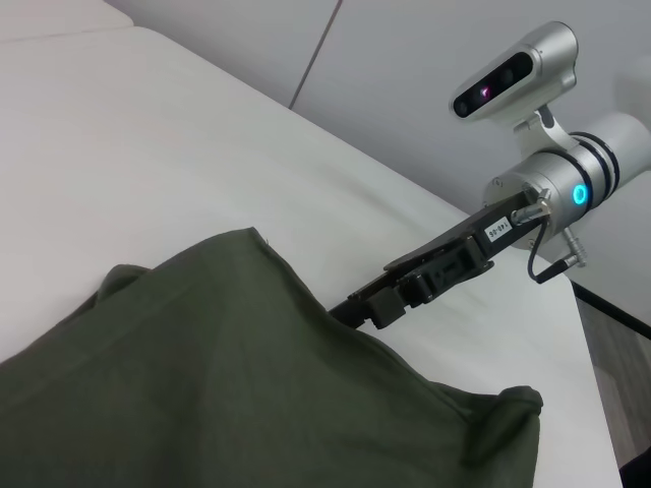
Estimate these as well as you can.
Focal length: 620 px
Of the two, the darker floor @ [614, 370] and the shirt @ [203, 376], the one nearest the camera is the shirt.
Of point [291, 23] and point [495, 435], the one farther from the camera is point [291, 23].
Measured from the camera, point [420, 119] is 29.7 in away.
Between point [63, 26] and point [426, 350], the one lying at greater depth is point [63, 26].
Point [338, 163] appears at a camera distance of 26.8 in.
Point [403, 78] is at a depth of 29.1 in.
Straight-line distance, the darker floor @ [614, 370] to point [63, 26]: 96.0 in.
